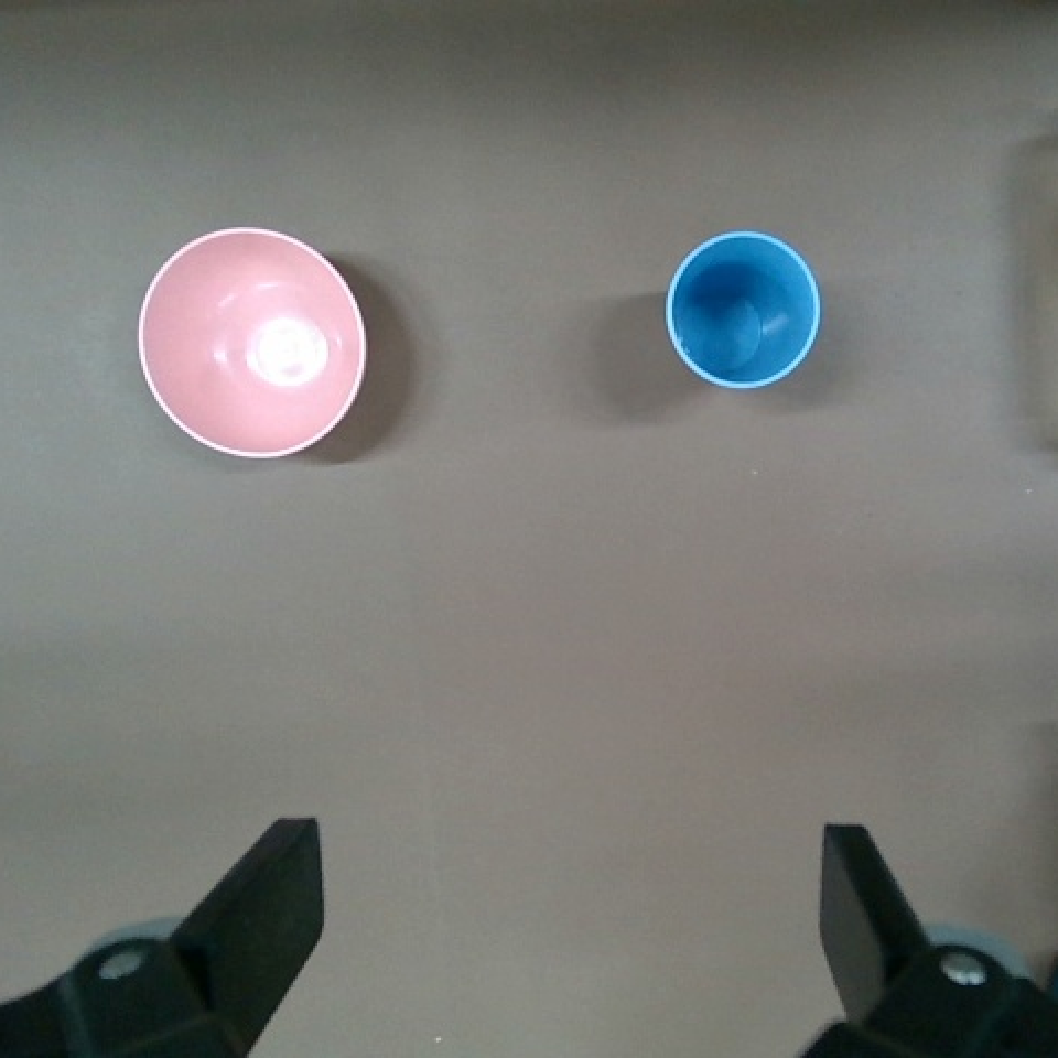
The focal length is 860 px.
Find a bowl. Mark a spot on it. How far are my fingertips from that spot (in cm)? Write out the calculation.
Where the fingertips would meet: pixel (579, 842), depth ≈ 16.4 cm
Bowl: pixel (250, 320), depth ≈ 54.7 cm
Forward = object depth - fingertip depth = 54.7 - 16.4 = 38.3 cm
Right of the fingertips ≈ -23.8 cm
Down from the fingertips ≈ -19.6 cm
Total distance = √(forward² + right² + down²) = √(38.3² + (-23.8)² + (-19.6)²) = 49.2 cm
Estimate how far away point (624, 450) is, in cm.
57.6
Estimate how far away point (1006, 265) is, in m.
0.566
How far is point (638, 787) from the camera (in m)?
0.607
